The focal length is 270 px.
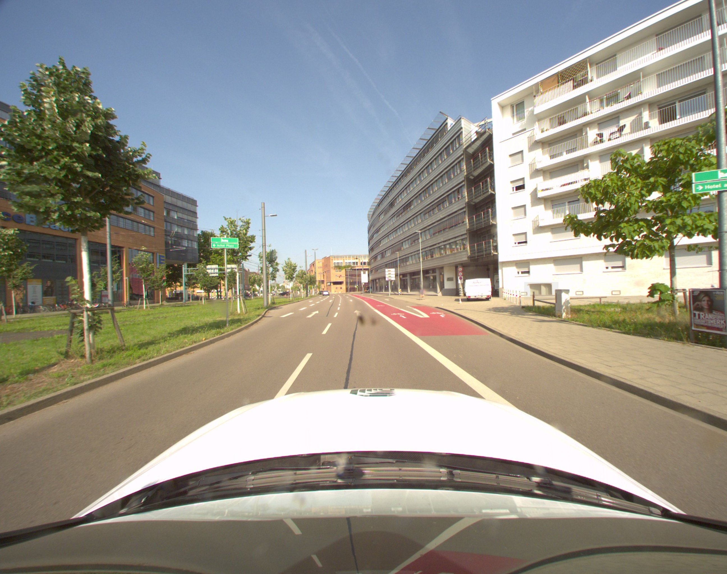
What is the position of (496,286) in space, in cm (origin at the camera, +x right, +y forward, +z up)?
(1675, 3558, -13)

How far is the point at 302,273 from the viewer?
1994 inches

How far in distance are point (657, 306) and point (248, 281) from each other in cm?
6266

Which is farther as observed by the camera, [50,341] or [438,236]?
[438,236]

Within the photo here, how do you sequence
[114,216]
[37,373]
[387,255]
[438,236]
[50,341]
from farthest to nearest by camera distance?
1. [387,255]
2. [438,236]
3. [50,341]
4. [114,216]
5. [37,373]

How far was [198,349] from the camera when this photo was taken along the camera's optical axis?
23.6 feet

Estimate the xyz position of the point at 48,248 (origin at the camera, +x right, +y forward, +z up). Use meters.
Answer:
(-46.91, 39.88, 5.40)

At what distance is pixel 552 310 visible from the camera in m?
12.5

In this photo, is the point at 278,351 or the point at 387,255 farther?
the point at 387,255

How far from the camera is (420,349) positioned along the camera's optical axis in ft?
22.7

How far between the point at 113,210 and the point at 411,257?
152 feet

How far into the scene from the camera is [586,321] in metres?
9.04

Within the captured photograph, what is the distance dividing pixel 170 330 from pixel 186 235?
71214mm

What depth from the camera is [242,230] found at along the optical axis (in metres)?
16.9

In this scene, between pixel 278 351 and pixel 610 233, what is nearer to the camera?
pixel 278 351

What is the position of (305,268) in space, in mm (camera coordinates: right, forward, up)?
(-12651, 54793, 3271)

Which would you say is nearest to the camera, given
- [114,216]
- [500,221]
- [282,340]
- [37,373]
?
[37,373]

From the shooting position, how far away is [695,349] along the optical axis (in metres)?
5.28

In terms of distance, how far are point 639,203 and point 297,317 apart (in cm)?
1528

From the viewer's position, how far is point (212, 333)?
8834mm

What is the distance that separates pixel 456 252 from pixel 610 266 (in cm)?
1548

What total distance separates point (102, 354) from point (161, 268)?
5116cm

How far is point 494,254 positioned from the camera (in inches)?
1224
